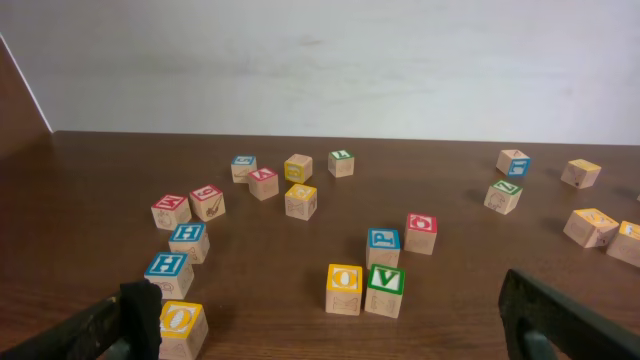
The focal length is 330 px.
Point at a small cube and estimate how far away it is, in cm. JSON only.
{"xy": [170, 210], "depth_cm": 36.2}
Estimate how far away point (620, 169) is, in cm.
52.3
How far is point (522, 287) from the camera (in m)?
0.083
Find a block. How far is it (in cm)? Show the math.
Position in the image: (343, 304)
Endpoints: (343, 314), (345, 265)
Apparent span = sqrt((345 - 343)**2 + (314 - 265)**2) = 49 px
Real span ~ 4.1 cm
Depth = focal length * real span / apparent span = 330 * 4.1 / 49 = 27.6 cm
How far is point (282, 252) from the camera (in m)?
0.351
